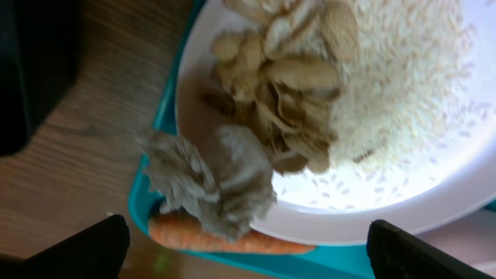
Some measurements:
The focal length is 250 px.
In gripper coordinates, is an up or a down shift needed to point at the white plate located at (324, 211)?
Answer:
You'd move down.
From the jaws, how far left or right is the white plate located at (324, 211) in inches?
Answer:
About 2.2 in right.
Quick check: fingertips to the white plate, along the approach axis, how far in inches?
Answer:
The white plate is 2.7 in ahead.
